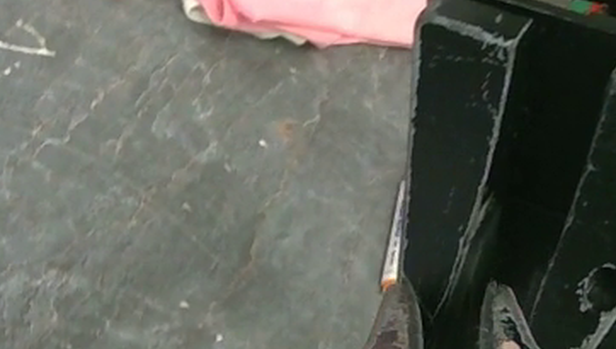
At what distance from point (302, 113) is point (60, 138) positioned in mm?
152

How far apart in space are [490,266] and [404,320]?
4.6 centimetres

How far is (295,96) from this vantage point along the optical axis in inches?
19.87

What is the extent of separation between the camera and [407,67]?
0.578 metres

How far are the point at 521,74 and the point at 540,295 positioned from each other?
0.145 ft

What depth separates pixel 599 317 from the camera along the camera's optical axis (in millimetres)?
135

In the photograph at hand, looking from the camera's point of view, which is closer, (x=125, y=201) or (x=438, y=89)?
(x=438, y=89)

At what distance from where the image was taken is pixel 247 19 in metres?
0.489

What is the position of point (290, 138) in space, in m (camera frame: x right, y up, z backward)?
(-0.009, 0.022, -0.482)

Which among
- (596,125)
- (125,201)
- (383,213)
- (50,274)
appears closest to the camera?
(596,125)

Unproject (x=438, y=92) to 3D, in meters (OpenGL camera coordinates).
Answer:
(0.026, 0.016, -0.143)

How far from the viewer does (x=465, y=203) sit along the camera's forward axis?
14.5 centimetres

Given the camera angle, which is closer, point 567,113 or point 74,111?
point 567,113

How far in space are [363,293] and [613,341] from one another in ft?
0.955

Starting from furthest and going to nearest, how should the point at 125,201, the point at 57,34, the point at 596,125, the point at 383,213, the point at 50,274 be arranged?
1. the point at 383,213
2. the point at 57,34
3. the point at 125,201
4. the point at 50,274
5. the point at 596,125

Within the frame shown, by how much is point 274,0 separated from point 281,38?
35 millimetres

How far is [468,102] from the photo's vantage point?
139mm

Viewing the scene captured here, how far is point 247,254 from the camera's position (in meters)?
0.421

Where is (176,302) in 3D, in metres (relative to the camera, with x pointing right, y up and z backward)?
(-0.063, -0.064, -0.387)

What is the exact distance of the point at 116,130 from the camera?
1.408 feet

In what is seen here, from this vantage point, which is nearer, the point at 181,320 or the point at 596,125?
the point at 596,125

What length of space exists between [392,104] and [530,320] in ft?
1.346

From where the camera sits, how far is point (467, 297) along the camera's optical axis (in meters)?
0.149
